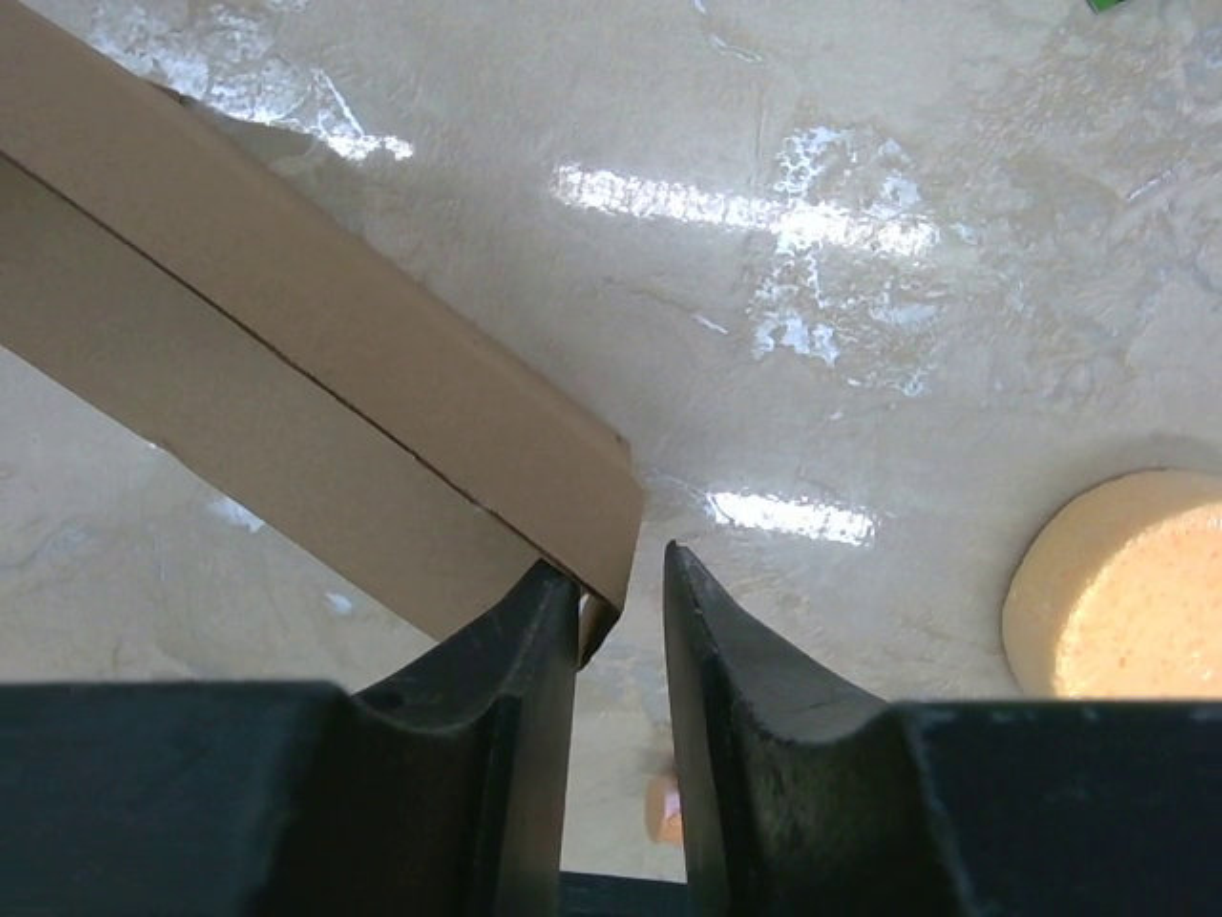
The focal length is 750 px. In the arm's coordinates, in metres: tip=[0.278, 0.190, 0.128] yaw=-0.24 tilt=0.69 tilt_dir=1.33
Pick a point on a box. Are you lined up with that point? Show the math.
Box: pixel (464, 467)
Spot straight below the gripper: (619, 560)
Offset right in the picture ≈ -0.027 m
Offset up in the picture ≈ 0.022 m
Picture right, in the arm's axes = (cos(yaw), sin(yaw)) = (cos(-0.24), sin(-0.24)) = (0.971, -0.238)
Picture up, in the arm's axes = (-sin(yaw), cos(yaw)) = (0.238, 0.971)
Move = offset right × picture right + offset up × picture up = -0.027 × (0.971, -0.238) + 0.022 × (0.238, 0.971) = (-0.021, 0.028) m
Target = tip + move = (0.278, 0.190) + (-0.021, 0.028) = (0.257, 0.218) m
Length of the move = √((-0.021)² + 0.028²) = 0.035 m
Lined up (within 0.02 m)? 0.035 ≥ 0.02, so no
